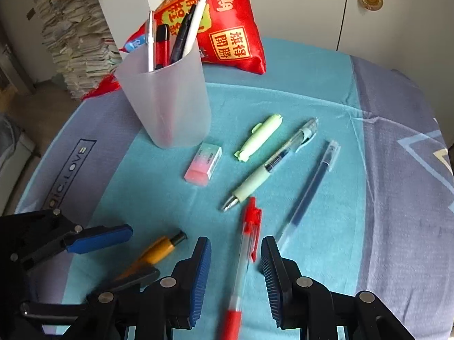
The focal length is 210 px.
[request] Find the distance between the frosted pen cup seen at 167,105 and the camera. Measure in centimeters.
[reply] 15.4 cm
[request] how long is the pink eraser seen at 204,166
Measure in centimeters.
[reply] 4.2 cm
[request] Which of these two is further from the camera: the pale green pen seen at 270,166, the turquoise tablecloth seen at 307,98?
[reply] the turquoise tablecloth
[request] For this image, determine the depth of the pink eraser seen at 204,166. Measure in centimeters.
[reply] 18.2 cm
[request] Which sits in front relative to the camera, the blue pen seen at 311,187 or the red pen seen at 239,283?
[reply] the red pen
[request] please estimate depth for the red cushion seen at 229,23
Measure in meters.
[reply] 0.201 m
